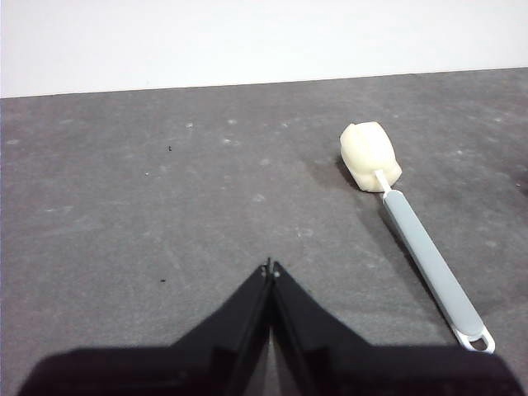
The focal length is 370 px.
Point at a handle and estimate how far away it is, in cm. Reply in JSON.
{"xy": [466, 323], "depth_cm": 24.5}
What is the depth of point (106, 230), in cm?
34.6
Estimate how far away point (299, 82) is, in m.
0.768
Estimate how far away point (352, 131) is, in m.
0.413
